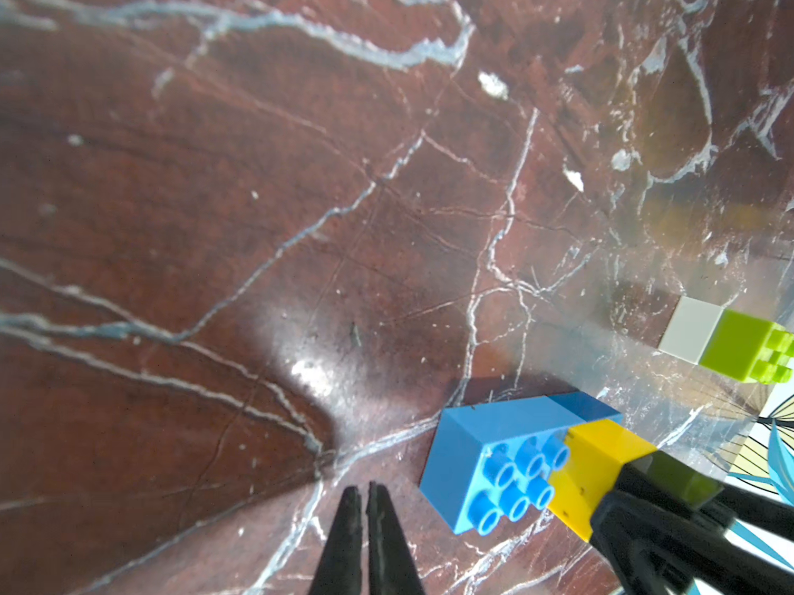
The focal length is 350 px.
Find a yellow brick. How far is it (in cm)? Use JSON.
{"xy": [591, 466], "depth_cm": 13.9}
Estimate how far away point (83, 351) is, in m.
0.06
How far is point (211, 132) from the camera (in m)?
0.06
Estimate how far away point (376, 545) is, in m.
0.07
